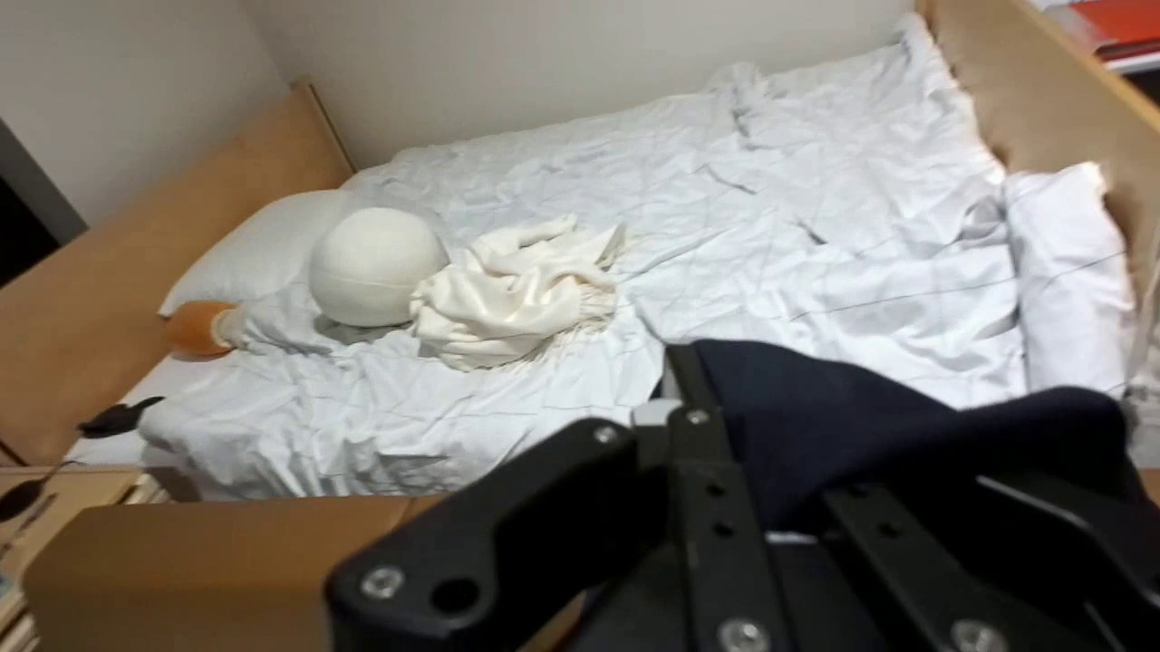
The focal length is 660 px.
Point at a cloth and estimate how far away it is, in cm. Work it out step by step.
Pixel: (529, 288)
Opposite edges: (415, 335), (623, 243)
Size in pixels = sqrt((623 - 415)^2 + (335 - 243)^2) = 227 px
Real size: about 52.3 cm
Depth = focal length * real size / size in pixels = 660 * 52.3 / 227 = 152.1 cm
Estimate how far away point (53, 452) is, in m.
1.61
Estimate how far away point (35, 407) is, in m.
1.59
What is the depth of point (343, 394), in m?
1.45
